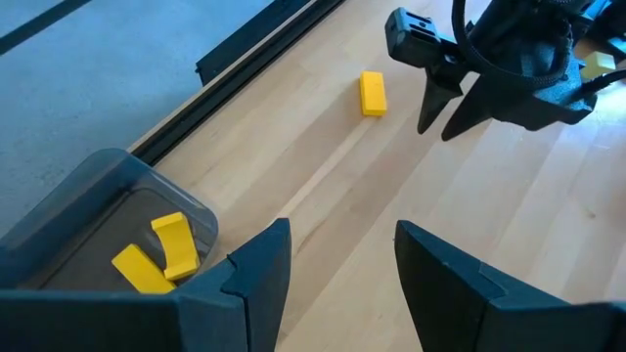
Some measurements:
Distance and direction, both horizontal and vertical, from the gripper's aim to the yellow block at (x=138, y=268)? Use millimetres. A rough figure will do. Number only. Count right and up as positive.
(-187, -134)
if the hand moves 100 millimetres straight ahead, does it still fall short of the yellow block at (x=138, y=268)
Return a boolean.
True
